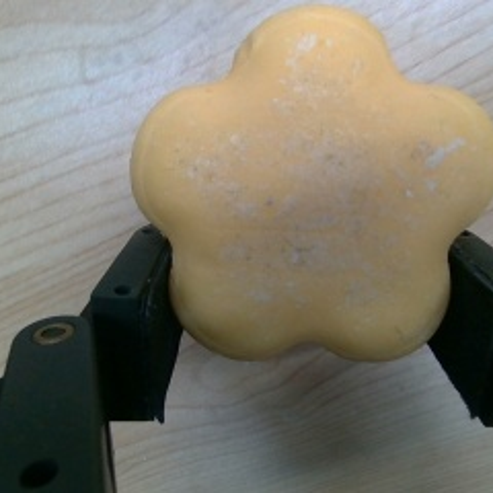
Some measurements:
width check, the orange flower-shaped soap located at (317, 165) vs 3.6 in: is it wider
no
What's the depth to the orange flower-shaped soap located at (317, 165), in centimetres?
approx. 7 cm
